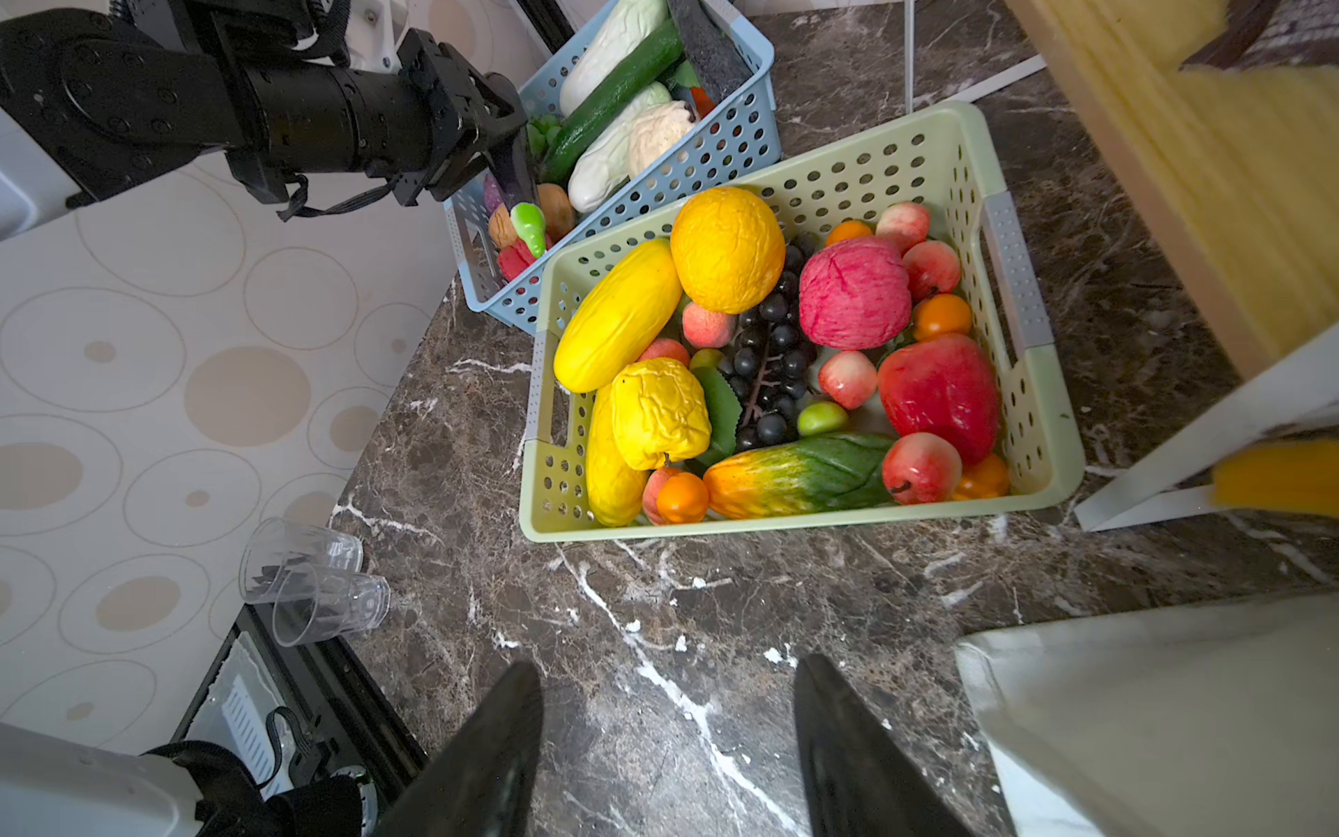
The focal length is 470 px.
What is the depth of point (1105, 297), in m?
0.270
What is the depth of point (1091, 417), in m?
0.257
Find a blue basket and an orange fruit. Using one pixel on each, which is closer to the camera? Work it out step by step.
Blue basket: at (732, 144), depth ≈ 36.5 cm
Orange fruit: at (681, 503), depth ≈ 27.9 cm
Compare the depths: 27.9 < 36.5
Closer to the camera: orange fruit
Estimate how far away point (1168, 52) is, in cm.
14.3
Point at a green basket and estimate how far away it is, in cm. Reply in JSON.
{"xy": [927, 158], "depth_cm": 28.3}
